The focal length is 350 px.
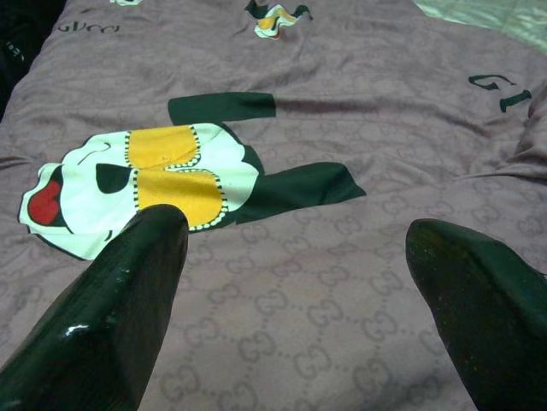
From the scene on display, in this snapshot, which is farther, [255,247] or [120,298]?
[255,247]

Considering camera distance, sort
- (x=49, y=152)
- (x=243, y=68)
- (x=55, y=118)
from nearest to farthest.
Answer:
1. (x=49, y=152)
2. (x=55, y=118)
3. (x=243, y=68)

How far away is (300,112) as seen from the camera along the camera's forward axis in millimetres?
348

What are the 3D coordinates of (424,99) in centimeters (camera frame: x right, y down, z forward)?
(15.4, -10.8, 35.7)

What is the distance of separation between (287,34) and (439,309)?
0.497 m

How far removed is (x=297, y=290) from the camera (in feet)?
0.564

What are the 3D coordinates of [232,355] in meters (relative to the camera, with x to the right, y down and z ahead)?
(-0.017, 0.063, 0.145)

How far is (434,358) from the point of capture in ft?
0.498

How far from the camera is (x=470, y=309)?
0.071m

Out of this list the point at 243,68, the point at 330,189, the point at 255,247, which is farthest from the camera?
the point at 243,68

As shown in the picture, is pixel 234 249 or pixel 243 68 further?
pixel 243 68

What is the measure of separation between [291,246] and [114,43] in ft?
1.542

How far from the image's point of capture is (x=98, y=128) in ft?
1.105

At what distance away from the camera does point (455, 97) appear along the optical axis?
1.190ft

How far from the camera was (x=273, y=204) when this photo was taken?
0.252m

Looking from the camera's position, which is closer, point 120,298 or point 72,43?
point 120,298

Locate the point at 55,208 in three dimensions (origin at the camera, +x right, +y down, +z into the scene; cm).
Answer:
(-16.4, 0.3, 26.2)

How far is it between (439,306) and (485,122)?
0.311 metres

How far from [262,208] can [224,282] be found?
0.279 ft

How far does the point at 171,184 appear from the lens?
264 millimetres

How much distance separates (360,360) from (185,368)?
2.87 inches

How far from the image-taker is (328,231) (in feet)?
0.693

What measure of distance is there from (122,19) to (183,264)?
0.625 metres
